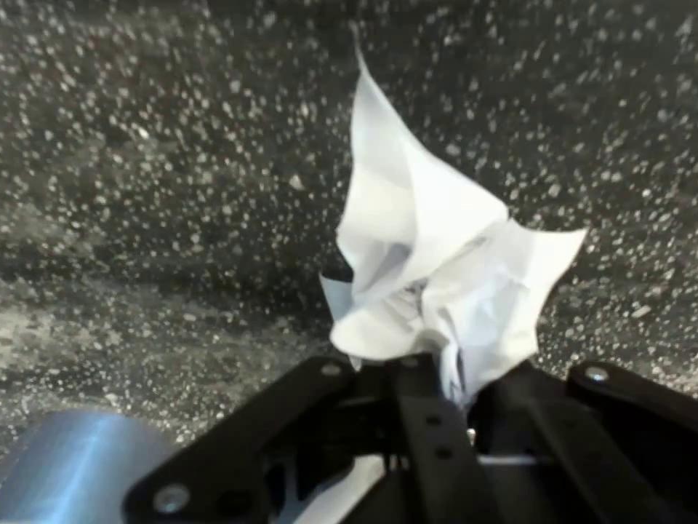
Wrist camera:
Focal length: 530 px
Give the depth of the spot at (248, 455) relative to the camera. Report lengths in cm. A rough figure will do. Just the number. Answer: 9
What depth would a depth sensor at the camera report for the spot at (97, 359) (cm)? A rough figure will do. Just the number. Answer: 20
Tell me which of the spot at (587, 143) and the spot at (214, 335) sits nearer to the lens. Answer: spot at (587, 143)
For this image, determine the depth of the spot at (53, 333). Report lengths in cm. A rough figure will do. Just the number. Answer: 19
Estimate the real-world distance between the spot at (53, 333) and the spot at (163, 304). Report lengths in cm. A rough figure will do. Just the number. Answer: 5
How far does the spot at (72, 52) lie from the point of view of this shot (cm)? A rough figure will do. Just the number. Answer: 13
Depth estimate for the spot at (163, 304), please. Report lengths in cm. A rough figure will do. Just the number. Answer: 18
